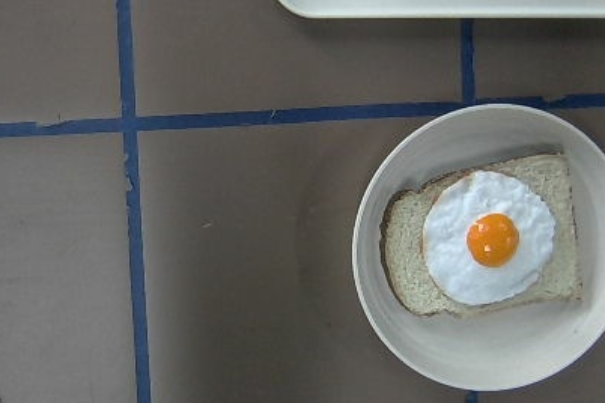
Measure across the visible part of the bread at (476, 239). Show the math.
Real size ≈ 13.7 cm
Edges: (381, 254), (574, 224)
Size in pixels = √((574 − 381)² + (254 − 224)²) = 195 px
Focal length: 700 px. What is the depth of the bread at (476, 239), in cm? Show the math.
Depth = focal length × real size ÷ size in pixels = 700 × 13.7 ÷ 195 = 49.2 cm
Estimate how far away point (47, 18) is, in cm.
47.8
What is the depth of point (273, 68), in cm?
48.7
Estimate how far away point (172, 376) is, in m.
0.504
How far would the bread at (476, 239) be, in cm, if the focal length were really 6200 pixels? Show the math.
Depth = focal length × real size ÷ size in pixels = 6200 × 13.7 ÷ 195 = 435.6 cm
